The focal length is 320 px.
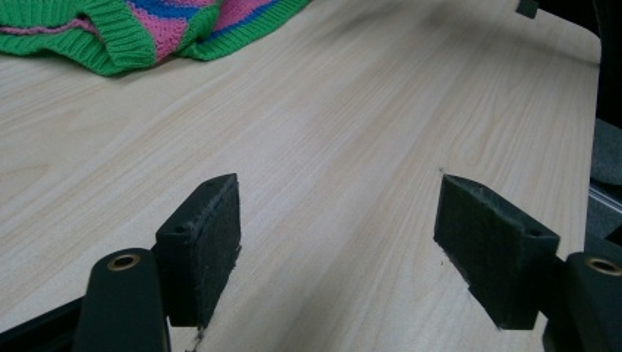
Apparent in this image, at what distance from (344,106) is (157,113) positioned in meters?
0.111

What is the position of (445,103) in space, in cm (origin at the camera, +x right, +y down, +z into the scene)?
(9.5, -5.2, 22.6)

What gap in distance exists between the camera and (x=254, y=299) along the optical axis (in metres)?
0.128

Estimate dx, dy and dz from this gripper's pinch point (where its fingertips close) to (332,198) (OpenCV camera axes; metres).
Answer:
(0.001, 0.004, 0.049)

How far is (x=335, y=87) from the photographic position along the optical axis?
0.215 m

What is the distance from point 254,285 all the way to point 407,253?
0.238 ft

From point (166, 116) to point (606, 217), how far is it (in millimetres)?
1608

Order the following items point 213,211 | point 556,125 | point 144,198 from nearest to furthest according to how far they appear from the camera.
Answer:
point 213,211
point 144,198
point 556,125

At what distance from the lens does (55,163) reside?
14.7 cm

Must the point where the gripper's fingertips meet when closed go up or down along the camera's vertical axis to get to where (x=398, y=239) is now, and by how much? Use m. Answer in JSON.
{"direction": "down", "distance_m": 0.024}

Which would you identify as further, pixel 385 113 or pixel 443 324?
pixel 385 113

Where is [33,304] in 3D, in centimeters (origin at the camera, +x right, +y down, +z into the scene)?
(-10.0, 4.6, 11.4)

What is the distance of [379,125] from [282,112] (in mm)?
61

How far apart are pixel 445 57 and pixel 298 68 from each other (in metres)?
0.129

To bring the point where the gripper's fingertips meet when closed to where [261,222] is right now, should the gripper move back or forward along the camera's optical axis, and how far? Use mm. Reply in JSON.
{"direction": "forward", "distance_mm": 35}

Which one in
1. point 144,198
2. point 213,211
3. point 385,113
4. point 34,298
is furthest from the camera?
point 385,113

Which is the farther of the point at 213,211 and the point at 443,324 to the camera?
the point at 443,324

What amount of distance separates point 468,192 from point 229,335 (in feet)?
0.319

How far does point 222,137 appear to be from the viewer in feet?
0.570

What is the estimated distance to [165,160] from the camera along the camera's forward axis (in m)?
0.159

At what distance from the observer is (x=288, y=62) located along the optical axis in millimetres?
223

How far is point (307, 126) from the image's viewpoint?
18.9 centimetres

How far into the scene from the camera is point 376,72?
0.234 metres

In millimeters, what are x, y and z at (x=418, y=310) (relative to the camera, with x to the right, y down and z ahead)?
(46, 58, 136)

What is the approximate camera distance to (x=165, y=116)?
175mm

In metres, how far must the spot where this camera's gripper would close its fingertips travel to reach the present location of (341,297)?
0.048

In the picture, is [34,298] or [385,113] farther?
[385,113]
